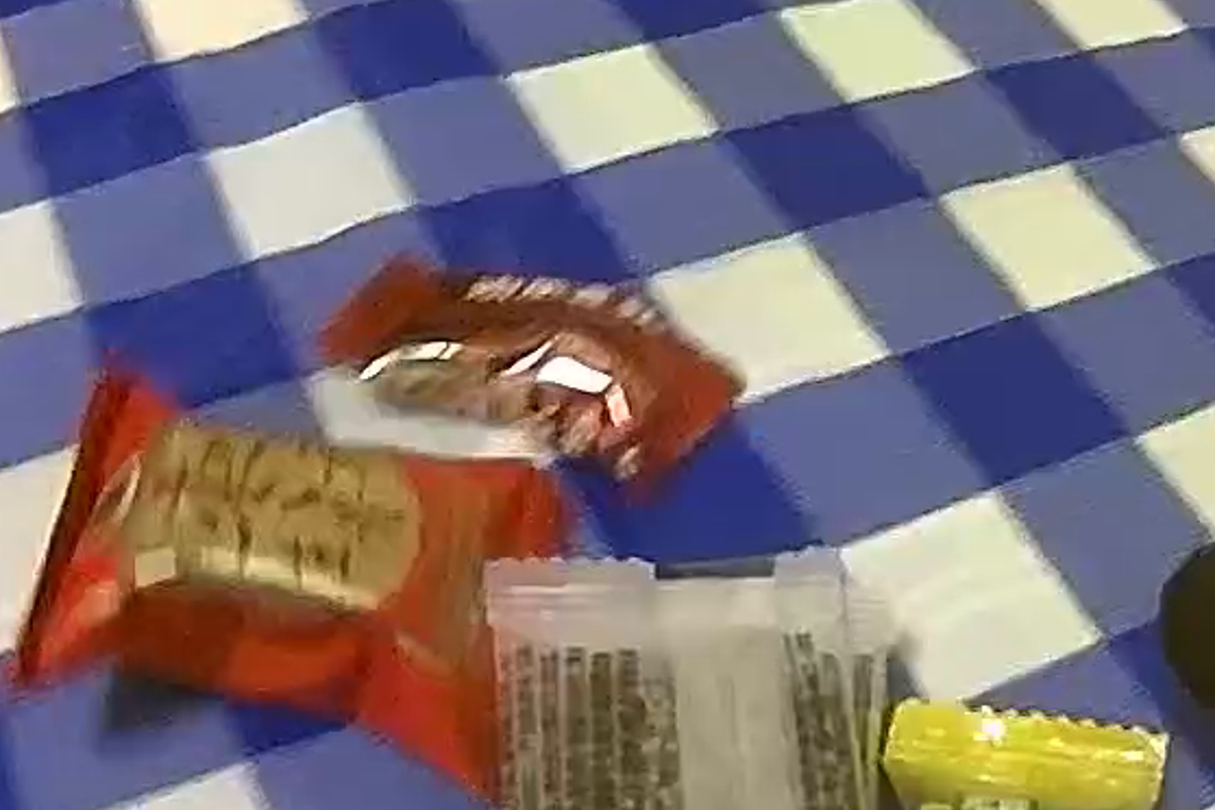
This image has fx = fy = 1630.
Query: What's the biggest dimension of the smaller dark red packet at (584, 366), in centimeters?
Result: It measures roughly 5.8 centimetres.
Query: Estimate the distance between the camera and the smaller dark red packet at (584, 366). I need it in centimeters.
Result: About 22.3 centimetres from the camera.
